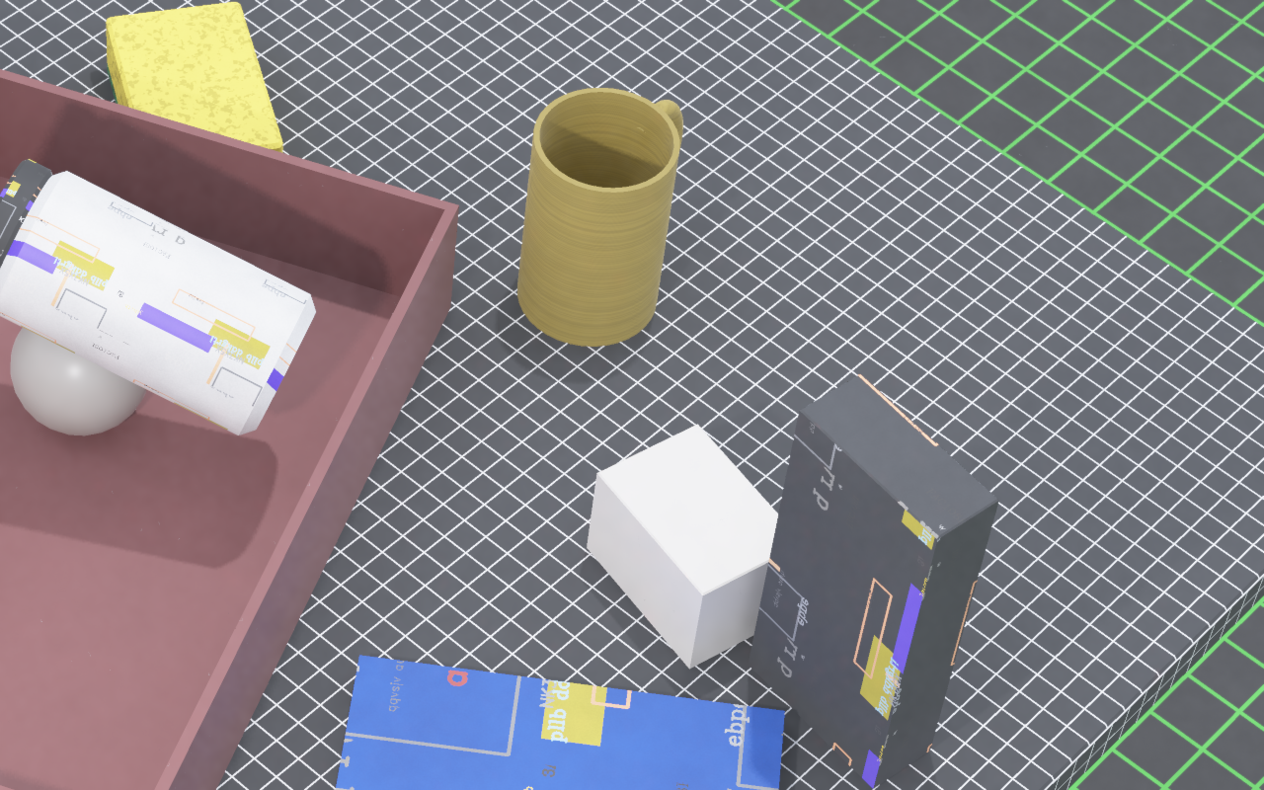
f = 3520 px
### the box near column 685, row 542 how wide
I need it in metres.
Roughly 0.10 meters

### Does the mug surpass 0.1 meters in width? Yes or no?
No

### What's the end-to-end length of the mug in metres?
Roughly 0.13 meters

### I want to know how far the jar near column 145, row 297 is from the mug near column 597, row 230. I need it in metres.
Roughly 0.24 meters

